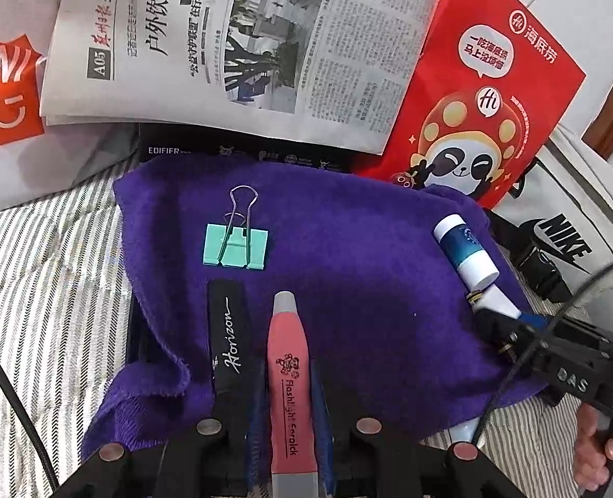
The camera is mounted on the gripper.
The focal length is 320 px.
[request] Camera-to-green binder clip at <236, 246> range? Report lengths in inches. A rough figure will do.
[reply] Around 8 inches.
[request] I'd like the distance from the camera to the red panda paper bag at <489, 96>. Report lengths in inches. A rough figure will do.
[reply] Around 10 inches.
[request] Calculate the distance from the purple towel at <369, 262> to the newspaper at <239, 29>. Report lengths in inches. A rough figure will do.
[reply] Around 8 inches.
